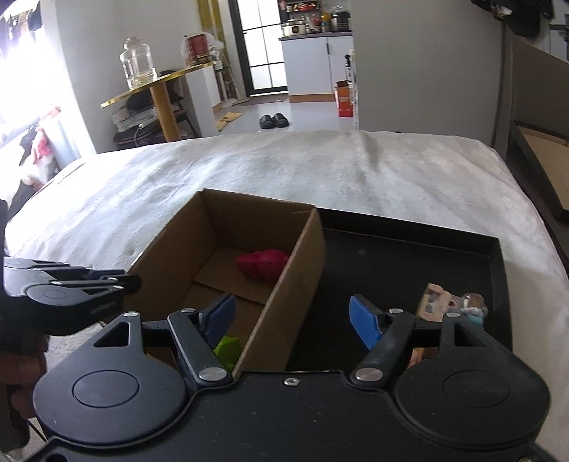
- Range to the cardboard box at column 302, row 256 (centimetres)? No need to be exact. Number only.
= 21
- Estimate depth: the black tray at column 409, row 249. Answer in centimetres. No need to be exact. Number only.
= 30
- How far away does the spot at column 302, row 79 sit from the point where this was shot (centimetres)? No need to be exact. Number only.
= 231
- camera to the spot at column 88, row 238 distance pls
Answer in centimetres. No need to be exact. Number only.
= 43
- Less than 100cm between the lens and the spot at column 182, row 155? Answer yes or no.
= Yes
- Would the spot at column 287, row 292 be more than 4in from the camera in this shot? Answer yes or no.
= Yes
